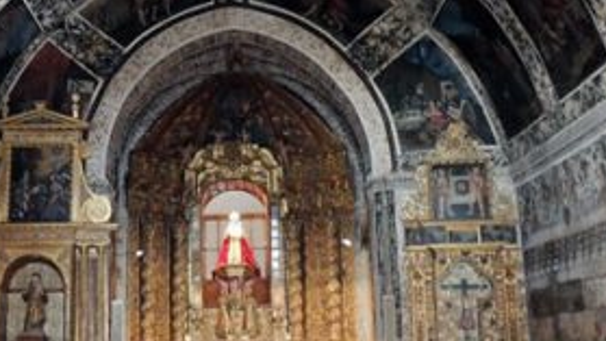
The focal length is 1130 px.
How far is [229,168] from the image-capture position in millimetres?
25007

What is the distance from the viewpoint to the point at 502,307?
1964cm

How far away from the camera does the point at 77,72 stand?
64.9 ft

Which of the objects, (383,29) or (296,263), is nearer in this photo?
(383,29)

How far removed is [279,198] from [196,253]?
217cm

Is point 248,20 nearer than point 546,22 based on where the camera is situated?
No

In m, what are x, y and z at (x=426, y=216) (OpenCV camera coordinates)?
(2.13, 0.78, 20.02)

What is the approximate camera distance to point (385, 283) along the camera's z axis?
2071 centimetres

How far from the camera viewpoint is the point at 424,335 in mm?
19552

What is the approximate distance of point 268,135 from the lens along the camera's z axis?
25.5m

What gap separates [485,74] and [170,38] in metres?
5.69

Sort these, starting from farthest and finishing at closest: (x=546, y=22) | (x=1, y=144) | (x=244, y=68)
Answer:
(x=244, y=68)
(x=1, y=144)
(x=546, y=22)

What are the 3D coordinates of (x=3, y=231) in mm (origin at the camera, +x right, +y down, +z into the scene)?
(-4988, 1021, 18578)

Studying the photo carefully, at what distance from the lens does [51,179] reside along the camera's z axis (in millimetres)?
18927

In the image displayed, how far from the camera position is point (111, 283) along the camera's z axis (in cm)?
2137

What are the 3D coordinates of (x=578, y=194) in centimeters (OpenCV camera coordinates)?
(401, 33, 1700)

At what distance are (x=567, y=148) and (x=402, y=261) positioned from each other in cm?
401

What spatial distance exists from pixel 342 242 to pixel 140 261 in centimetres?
437

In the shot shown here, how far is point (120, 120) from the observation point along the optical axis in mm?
20381

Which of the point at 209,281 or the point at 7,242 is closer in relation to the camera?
the point at 7,242

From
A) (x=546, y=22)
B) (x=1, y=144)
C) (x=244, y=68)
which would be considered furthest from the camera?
(x=244, y=68)

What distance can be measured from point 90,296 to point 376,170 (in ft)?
18.3

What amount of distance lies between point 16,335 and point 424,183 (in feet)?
24.5
